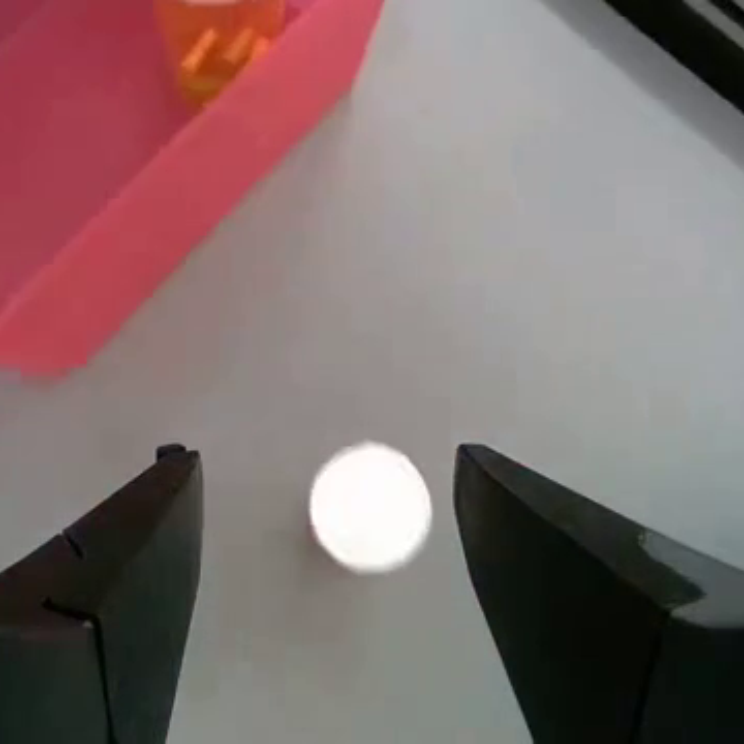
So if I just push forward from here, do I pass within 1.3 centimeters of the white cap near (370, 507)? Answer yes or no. no
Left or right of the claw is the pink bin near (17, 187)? left
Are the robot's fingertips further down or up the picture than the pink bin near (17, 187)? down
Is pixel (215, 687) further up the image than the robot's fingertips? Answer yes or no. no
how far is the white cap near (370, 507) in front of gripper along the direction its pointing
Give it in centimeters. 2.9 centimeters
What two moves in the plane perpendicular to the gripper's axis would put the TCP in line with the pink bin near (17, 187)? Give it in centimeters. left 10.2 centimeters, up 3.3 centimeters
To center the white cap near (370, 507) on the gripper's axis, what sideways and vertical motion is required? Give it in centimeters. right 0.8 centimeters, down 2.4 centimeters
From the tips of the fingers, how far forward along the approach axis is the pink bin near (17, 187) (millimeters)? 140 millimeters
